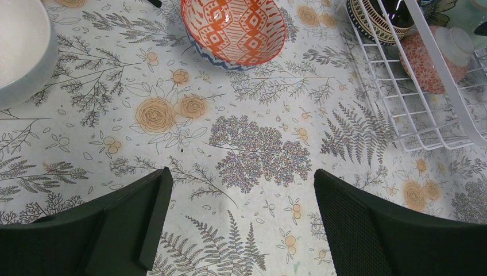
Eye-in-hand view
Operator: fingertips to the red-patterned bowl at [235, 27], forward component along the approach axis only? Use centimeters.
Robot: 23.0 cm.
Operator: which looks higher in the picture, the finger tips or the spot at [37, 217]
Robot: The finger tips.
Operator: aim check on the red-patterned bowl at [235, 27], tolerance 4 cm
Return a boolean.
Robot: True
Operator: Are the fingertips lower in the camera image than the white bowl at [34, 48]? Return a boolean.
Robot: True.
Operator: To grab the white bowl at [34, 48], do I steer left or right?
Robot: Left.
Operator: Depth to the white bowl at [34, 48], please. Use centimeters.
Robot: 18.4 cm.
